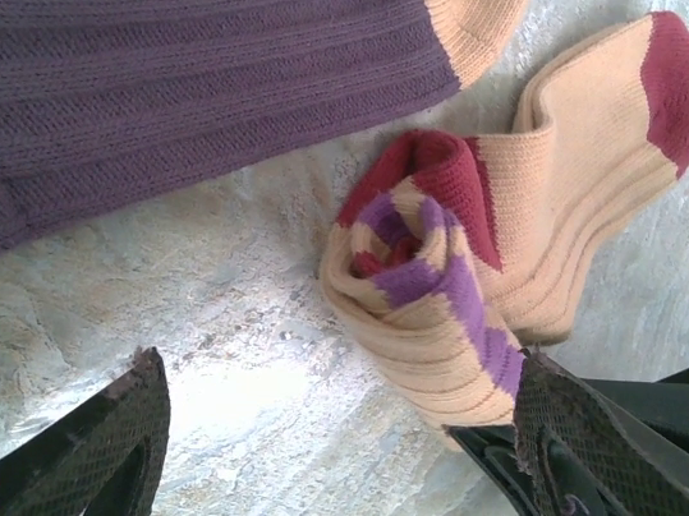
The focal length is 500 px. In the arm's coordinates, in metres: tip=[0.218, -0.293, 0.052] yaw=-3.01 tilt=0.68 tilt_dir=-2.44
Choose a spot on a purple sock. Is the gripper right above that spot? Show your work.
Purple sock: pixel (160, 69)
Spot straight below the gripper: (245, 317)
Error right in the image ≈ -0.022 m
Error up in the image ≈ 0.061 m
Image right, in the arm's axes = (cos(yaw), sin(yaw)) = (cos(-3.01), sin(-3.01)) = (-0.991, -0.131)
Image up, in the arm's axes = (-sin(yaw), cos(yaw)) = (0.131, -0.991)
Move = error right × image right + error up × image up = -0.022 × (-0.991, -0.131) + 0.061 × (0.131, -0.991) = (0.030, -0.058) m
Target = tip + move = (0.218, -0.293) + (0.030, -0.058) = (0.248, -0.351) m
Length of the move = √(0.030² + (-0.058)²) = 0.065 m
Lined up (within 0.02 m)? 0.065 ≥ 0.02, so no
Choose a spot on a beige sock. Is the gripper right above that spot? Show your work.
Beige sock: pixel (569, 197)
Spot straight below the gripper: (245, 317)
Error right in the image ≈ 0.124 m
Error up in the image ≈ 0.025 m
Image right, in the arm's axes = (cos(yaw), sin(yaw)) = (cos(-3.01), sin(-3.01)) = (-0.991, -0.131)
Image up, in the arm's axes = (-sin(yaw), cos(yaw)) = (0.131, -0.991)
Move = error right × image right + error up × image up = 0.124 × (-0.991, -0.131) + 0.025 × (0.131, -0.991) = (-0.120, -0.041) m
Target = tip + move = (0.218, -0.293) + (-0.120, -0.041) = (0.098, -0.334) m
Length of the move = √((-0.120)² + (-0.041)²) = 0.127 m
Lined up (within 0.02 m)? 0.127 ≥ 0.02, so no
